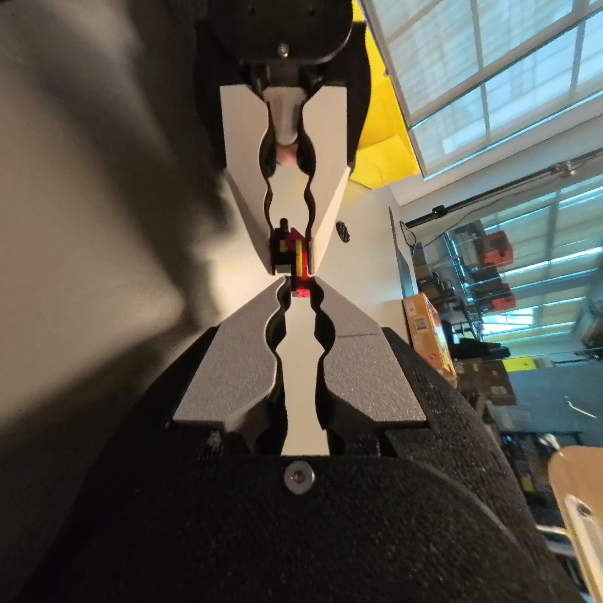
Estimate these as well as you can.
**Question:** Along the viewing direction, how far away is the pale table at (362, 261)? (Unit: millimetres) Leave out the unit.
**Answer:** 405

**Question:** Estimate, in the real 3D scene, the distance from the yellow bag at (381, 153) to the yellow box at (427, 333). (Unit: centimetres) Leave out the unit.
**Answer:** 33.1

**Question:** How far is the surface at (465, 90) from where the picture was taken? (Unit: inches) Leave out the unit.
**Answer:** 94.3

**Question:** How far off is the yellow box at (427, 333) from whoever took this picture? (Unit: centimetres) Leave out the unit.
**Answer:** 49.6

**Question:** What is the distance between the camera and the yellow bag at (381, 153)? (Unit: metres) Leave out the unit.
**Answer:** 0.371

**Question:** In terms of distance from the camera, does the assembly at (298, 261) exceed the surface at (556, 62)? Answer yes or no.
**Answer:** no

